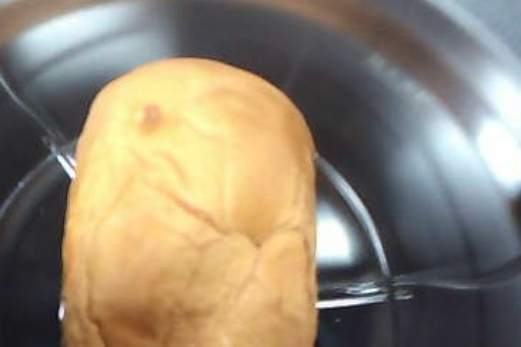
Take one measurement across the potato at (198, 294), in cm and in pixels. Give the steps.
True size ≈ 4.3 cm
Edge pixels: (62, 291), (317, 297)
Size in the image = sqrt((317 - 62)^2 + (297 - 291)^2) = 255 px
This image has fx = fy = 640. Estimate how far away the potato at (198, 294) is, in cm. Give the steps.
Distance = focal length * true size / size in the image = 640 * 4.3 / 255 = 10.8 cm
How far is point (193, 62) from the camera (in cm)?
11.8
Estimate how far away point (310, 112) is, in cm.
14.7
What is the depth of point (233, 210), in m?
0.105
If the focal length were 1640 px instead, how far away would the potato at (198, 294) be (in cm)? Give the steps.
Distance = focal length * true size / size in the image = 1640 * 4.3 / 255 = 27.7 cm
